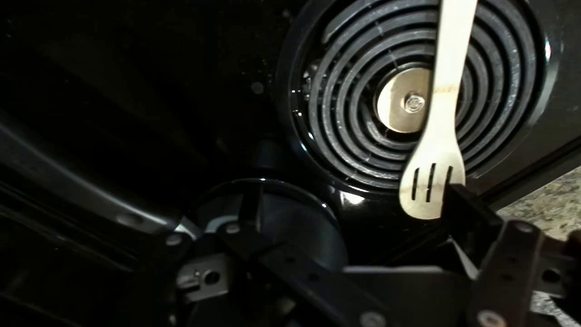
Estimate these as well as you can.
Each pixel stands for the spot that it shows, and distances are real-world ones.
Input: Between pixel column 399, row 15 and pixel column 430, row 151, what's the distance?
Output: roughly 12.1cm
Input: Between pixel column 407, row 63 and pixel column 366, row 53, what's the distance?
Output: roughly 3.8cm
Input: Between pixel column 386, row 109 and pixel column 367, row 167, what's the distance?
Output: roughly 6.2cm
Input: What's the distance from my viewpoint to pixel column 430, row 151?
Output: roughly 30.0cm
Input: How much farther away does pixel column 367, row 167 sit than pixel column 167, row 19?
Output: roughly 5.7cm
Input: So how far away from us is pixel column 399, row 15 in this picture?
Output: roughly 24.7cm
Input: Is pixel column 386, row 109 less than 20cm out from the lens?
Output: no
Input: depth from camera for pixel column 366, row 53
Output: roughly 26.1cm
